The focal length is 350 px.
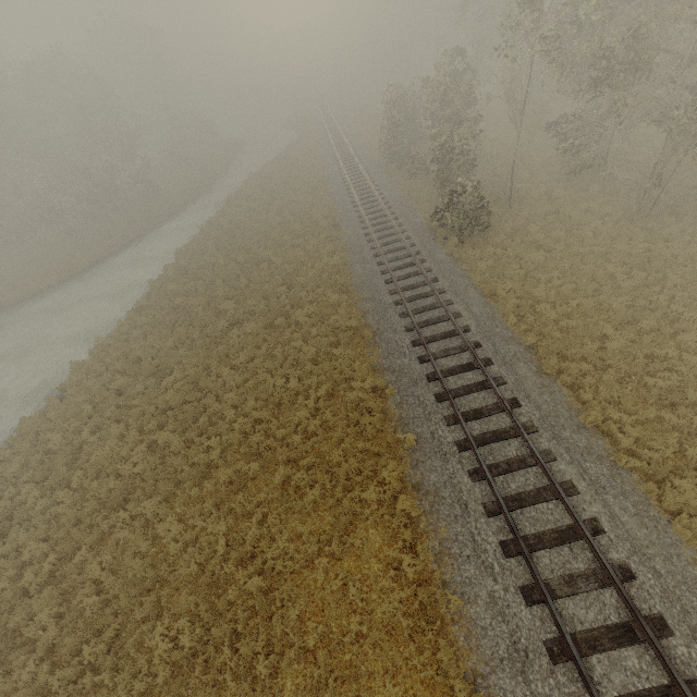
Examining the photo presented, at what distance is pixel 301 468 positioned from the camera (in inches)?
487

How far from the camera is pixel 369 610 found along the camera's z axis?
8.95 m

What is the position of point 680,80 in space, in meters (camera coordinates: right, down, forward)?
(13.36, -10.81, 14.04)

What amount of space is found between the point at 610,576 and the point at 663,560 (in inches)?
55.0

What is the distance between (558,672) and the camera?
278 inches

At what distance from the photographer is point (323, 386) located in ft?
47.3

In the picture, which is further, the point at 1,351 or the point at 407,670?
the point at 1,351

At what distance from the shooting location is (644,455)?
32.1 feet

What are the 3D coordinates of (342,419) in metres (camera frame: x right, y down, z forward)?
(-0.23, 2.72, 13.28)

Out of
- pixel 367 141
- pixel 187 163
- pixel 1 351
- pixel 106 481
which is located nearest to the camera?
pixel 106 481

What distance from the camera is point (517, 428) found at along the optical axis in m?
10.9

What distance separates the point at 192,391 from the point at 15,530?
771 cm

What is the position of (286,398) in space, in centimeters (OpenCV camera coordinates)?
(-257, 207, 1453)

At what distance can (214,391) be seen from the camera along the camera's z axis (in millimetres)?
16031

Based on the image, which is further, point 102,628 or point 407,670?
point 102,628

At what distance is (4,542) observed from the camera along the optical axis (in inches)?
513

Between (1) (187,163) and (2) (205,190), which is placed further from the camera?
(1) (187,163)

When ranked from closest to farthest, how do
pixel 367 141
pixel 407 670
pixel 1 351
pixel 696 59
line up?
pixel 407 670, pixel 696 59, pixel 1 351, pixel 367 141

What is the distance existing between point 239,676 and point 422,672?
14.4ft

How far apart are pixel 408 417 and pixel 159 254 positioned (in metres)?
28.8
